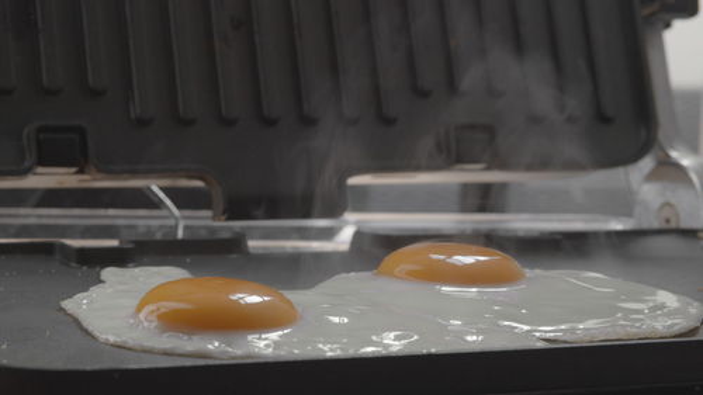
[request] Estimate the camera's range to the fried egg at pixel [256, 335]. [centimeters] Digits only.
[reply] 28.8
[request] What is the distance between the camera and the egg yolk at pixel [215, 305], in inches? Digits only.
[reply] 11.4
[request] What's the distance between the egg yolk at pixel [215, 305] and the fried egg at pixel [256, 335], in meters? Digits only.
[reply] 0.013
